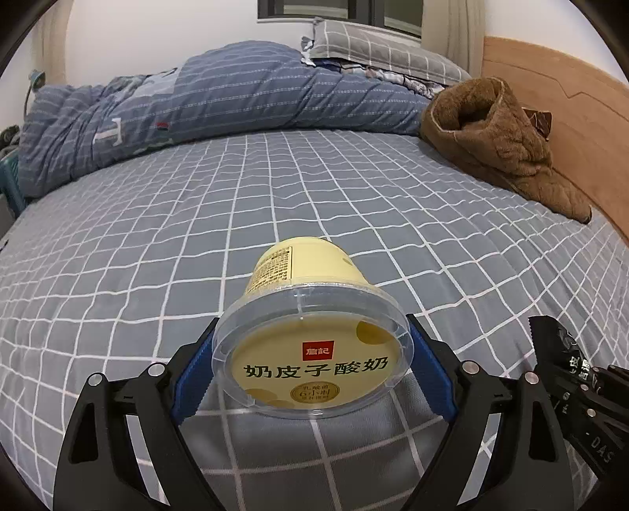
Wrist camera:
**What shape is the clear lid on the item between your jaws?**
Round

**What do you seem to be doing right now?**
Gripping a cup above a bed

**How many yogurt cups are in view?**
Just one

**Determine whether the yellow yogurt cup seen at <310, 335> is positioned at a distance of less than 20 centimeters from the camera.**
yes

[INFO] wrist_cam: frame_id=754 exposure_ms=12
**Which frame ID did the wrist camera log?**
754

